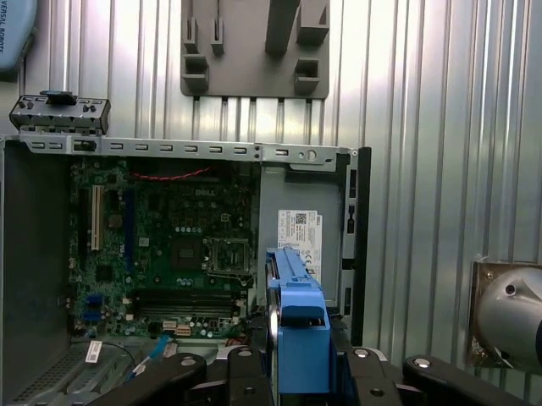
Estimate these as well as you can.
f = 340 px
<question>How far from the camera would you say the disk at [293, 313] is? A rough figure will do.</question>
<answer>Somewhere near 136 millimeters.</answer>
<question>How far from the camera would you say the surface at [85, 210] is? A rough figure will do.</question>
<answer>Somewhere near 446 millimeters.</answer>
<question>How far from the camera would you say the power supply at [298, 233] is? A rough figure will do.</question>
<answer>Somewhere near 323 millimeters.</answer>
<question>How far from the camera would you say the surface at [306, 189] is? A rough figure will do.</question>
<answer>Somewhere near 323 millimeters.</answer>
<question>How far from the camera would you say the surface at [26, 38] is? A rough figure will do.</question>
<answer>Somewhere near 433 millimeters.</answer>
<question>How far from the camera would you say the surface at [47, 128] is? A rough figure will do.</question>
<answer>Somewhere near 337 millimeters.</answer>
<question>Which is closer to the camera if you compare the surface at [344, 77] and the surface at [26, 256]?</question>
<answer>The surface at [26, 256] is in front.</answer>
